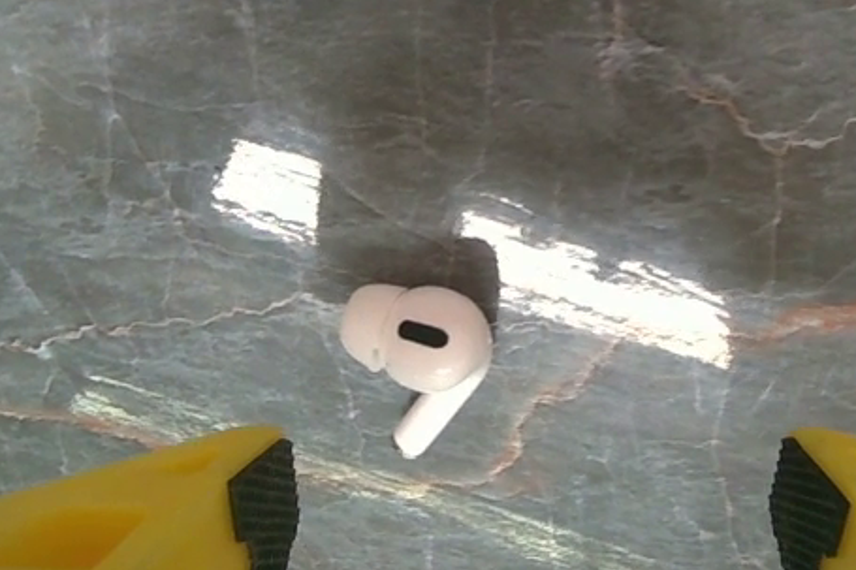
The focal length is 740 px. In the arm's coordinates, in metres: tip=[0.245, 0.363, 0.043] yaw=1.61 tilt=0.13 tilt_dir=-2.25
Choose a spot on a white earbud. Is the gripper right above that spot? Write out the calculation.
White earbud: at (424, 335)
Where the gripper would land: (548, 347)
Gap right in the picture ≈ -0.018 m
Gap up in the picture ≈ 0.009 m
Picture right, in the arm's axes = (cos(yaw), sin(yaw)) = (cos(1.61), sin(1.61)) = (-0.039, 0.999)
Picture up, in the arm's axes = (-sin(yaw), cos(yaw)) = (-0.999, -0.039)
Move = gap right × picture right + gap up × picture up = -0.018 × (-0.039, 0.999) + 0.009 × (-0.999, -0.039) = (-0.008, -0.018) m
Goal = tip + move = (0.245, 0.363) + (-0.008, -0.018) = (0.237, 0.345) m
Distance to move = √((-0.008)² + (-0.018)²) = 0.01970 m
Lined up (within 0.02 m)? 0.01970 < 0.02, so yes
